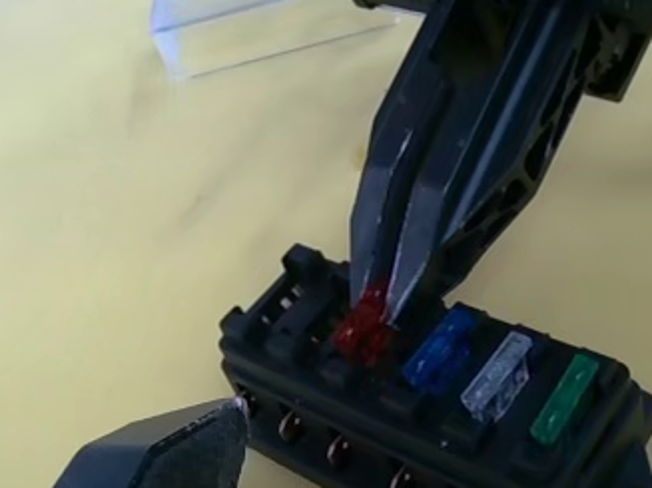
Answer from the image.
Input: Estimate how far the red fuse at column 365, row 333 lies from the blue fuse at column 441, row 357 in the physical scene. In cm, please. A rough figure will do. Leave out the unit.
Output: 2
